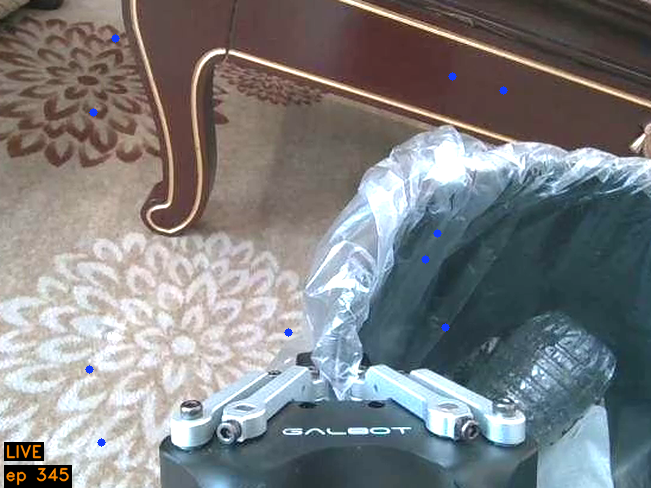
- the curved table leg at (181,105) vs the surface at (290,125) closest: The curved table leg at (181,105).
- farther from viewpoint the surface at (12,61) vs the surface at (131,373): The surface at (12,61).
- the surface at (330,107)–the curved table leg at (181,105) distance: 684 mm.
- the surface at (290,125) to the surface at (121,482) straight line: 816 mm.
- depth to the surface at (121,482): 466 mm.
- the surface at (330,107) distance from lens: 1211 mm.
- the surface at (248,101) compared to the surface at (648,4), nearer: The surface at (648,4).
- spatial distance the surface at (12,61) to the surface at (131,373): 765 mm.
